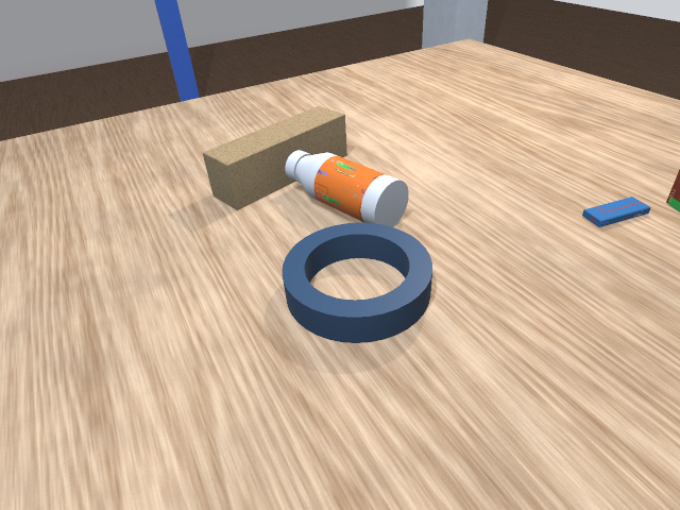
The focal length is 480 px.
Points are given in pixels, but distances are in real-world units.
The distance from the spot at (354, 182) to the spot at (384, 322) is 0.145 metres.
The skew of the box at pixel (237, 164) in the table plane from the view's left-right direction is 45°.
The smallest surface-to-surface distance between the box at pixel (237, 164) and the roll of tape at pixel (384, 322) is 0.110 metres.
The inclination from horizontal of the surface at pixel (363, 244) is 90°.
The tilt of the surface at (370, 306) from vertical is 90°.
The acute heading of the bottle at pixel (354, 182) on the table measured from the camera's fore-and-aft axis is 43°.
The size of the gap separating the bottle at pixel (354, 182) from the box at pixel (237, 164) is 0.008 metres.
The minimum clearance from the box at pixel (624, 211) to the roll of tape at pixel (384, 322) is 0.161 metres.
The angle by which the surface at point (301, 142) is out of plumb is 0°.
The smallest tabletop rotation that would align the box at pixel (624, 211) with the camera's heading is 73°.
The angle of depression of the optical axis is 37°.
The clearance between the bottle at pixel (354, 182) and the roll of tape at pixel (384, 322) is 0.010 metres.
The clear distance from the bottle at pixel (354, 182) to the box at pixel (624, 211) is 0.152 metres.
